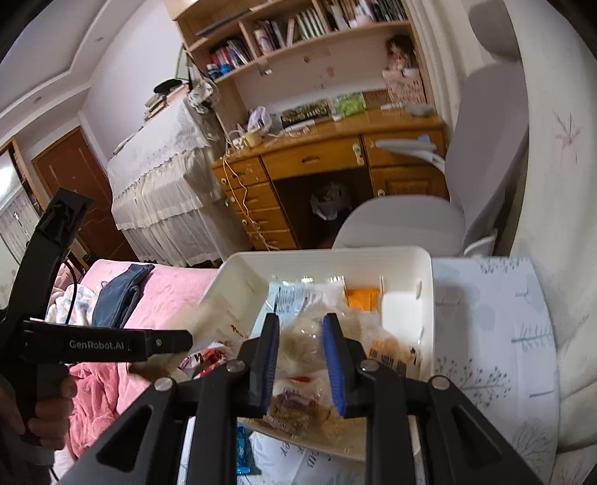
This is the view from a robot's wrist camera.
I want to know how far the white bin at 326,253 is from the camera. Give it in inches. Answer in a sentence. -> Seen from the camera, the white bin at 326,253 lies at a depth of 12.9 inches.
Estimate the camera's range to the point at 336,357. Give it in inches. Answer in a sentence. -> From the lens, the point at 336,357 is about 3.4 inches away.
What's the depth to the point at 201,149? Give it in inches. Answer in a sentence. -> From the lens, the point at 201,149 is about 51.4 inches away.
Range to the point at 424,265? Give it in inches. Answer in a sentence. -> Along the camera's viewing axis, the point at 424,265 is 10.4 inches out.
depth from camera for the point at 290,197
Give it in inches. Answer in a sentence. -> The point at 290,197 lies at roughly 53.4 inches from the camera.
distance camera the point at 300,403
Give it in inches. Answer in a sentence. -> The depth at the point at 300,403 is 8.2 inches.
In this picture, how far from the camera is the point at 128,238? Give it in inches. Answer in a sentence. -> From the lens, the point at 128,238 is about 79.5 inches away.
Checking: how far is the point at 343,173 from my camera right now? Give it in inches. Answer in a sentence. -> The estimated depth of the point at 343,173 from the camera is 60.2 inches.
